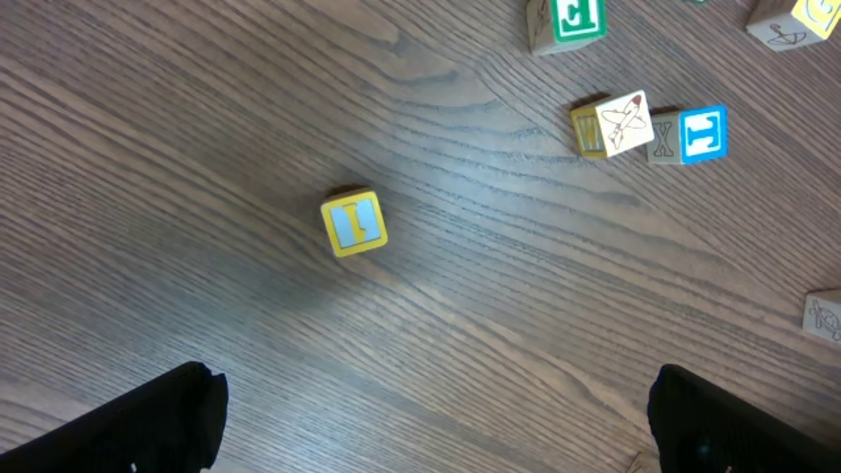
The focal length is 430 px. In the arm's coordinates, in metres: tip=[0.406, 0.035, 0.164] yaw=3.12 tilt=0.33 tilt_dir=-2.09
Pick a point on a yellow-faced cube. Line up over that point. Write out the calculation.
Yellow-faced cube: pixel (351, 214)
Spot straight below the gripper: (375, 247)
Error right in the image ≈ -0.015 m
Error up in the image ≈ 0.024 m
Image right, in the arm's axes = (cos(yaw), sin(yaw)) = (cos(3.12), sin(3.12)) = (-1.000, 0.022)
Image up, in the arm's axes = (-sin(yaw), cos(yaw)) = (-0.022, -1.000)
Move = error right * image right + error up * image up = -0.015 * (-1.000, 0.022) + 0.024 * (-0.022, -1.000) = (0.014, -0.024) m
New position = tip + move = (0.406, 0.035) + (0.014, -0.024) = (0.420, 0.011) m
Distance to move = sqrt(0.014^2 + (-0.024)^2) = 0.028 m
Lined up to begin with (within 0.02 m)? 0.028 >= 0.02, so no
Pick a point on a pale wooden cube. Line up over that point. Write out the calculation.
Pale wooden cube: pixel (821, 313)
Spot straight below the gripper: (375, 247)
Error right in the image ≈ 0.316 m
Error up in the image ≈ -0.051 m
Image right, in the arm's axes = (cos(yaw), sin(yaw)) = (cos(3.12), sin(3.12)) = (-1.000, 0.022)
Image up, in the arm's axes = (-sin(yaw), cos(yaw)) = (-0.022, -1.000)
Move = error right * image right + error up * image up = 0.316 * (-1.000, 0.022) + (-0.051) * (-0.022, -1.000) = (-0.315, 0.058) m
New position = tip + move = (0.406, 0.035) + (-0.315, 0.058) = (0.091, 0.093) m
Distance to move = sqrt((-0.315)^2 + 0.058^2) = 0.320 m
Lined up to begin with (within 0.02 m)? 0.320 >= 0.02, so no
